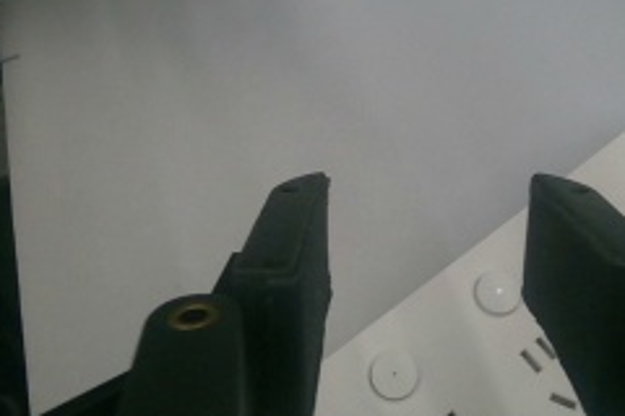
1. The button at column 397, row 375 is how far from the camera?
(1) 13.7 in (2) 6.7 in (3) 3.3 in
2
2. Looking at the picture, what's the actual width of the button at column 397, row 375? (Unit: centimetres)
1.4 cm
